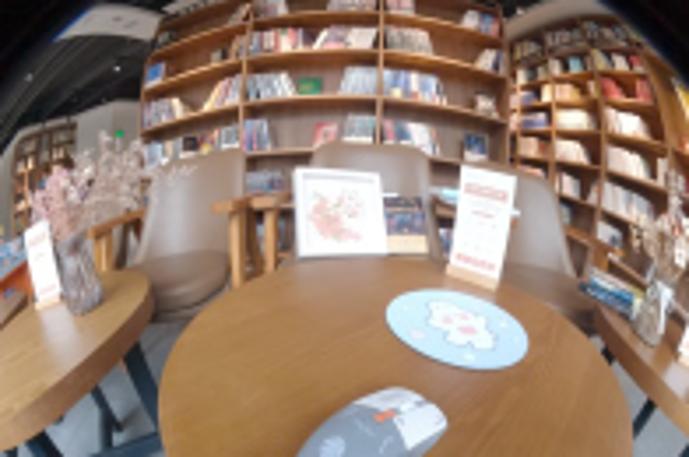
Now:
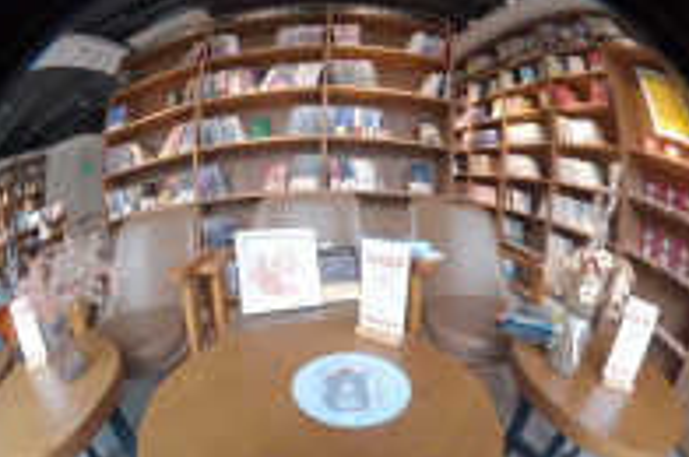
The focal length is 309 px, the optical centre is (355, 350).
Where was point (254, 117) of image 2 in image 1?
[305, 76]
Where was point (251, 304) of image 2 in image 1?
[308, 245]
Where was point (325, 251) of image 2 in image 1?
[390, 199]
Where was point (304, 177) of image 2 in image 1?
[357, 136]
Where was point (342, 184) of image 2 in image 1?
[397, 146]
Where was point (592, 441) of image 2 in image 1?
[678, 411]
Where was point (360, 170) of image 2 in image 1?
[416, 134]
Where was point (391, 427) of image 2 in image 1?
[518, 372]
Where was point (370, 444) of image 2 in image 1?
[502, 391]
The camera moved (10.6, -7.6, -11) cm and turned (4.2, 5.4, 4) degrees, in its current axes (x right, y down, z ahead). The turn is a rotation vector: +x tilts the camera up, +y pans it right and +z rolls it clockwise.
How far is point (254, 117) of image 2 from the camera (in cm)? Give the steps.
In image 1: (305, 76)
Lens distortion: too large to triangulate
Depth ≈ 164.1 cm
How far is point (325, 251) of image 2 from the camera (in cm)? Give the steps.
In image 1: (390, 199)
Lens distortion: too large to triangulate
Depth ≈ 111.4 cm
